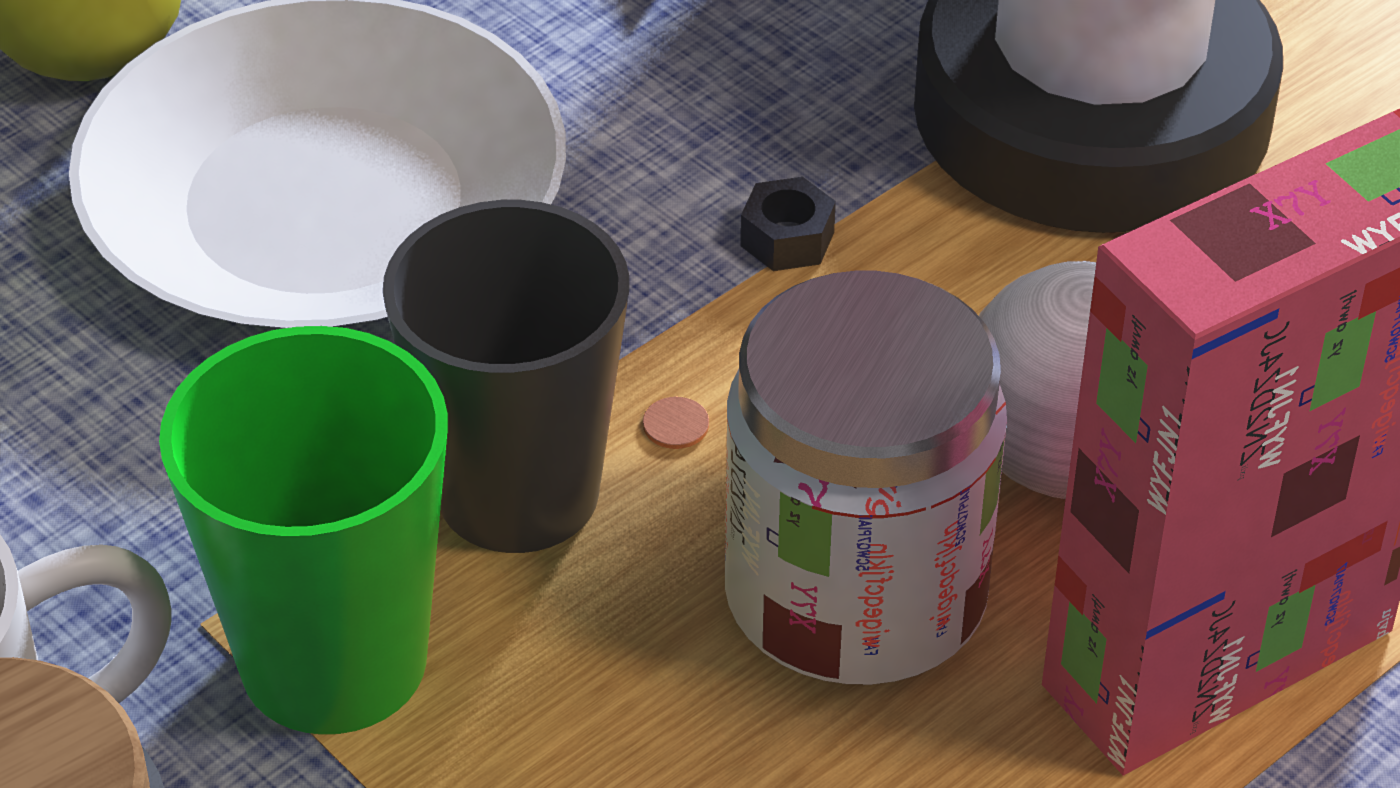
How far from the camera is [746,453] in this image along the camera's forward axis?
0.82m

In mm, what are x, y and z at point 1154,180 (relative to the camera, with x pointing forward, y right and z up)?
(963, 137, 65)

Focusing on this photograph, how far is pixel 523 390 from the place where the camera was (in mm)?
832

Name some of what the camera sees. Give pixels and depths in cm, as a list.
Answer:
- plate [305,153]: 100.1 cm
- coin [676,422]: 92.4 cm

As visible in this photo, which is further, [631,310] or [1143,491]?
[631,310]

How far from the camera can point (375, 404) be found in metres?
0.83

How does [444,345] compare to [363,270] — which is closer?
[444,345]

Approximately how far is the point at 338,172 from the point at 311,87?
0.04 meters

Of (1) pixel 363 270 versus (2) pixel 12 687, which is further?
(1) pixel 363 270

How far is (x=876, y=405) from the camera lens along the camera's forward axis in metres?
0.80

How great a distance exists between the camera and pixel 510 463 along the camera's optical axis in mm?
857

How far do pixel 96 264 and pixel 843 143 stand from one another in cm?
23.6

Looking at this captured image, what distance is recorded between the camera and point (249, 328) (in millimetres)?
953

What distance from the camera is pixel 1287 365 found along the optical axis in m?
0.75

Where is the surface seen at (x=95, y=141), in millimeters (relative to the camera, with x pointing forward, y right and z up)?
(979, -186, 78)

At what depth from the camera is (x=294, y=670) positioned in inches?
32.41

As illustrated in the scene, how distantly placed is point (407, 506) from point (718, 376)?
0.18 metres

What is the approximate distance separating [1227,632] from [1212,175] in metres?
0.20
